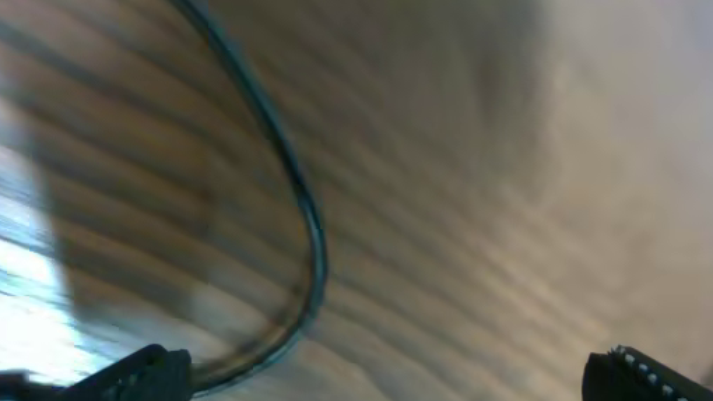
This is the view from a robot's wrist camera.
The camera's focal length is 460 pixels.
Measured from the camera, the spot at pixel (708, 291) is twenty-three centimetres away.
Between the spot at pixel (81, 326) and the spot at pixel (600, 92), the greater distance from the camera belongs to the spot at pixel (600, 92).
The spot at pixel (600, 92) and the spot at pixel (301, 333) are fifteen centimetres apart.
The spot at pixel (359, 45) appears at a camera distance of fourteen centimetres.
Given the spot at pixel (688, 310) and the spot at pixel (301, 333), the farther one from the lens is the spot at pixel (688, 310).
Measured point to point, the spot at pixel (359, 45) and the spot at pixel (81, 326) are eleven centimetres apart.
